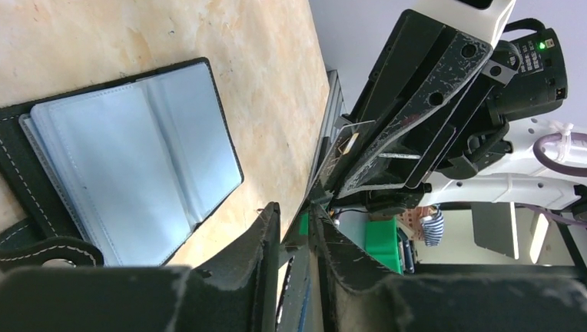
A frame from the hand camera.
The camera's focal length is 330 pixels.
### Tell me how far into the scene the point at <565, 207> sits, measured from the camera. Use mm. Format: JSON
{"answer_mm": 436}

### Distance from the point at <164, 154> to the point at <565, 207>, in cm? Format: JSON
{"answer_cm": 50.4}

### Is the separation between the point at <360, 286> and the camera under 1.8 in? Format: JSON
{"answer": false}

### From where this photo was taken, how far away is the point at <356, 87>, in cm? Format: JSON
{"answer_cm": 73.0}

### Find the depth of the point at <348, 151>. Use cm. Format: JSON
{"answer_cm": 17.5}

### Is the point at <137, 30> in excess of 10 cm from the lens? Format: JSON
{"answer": true}

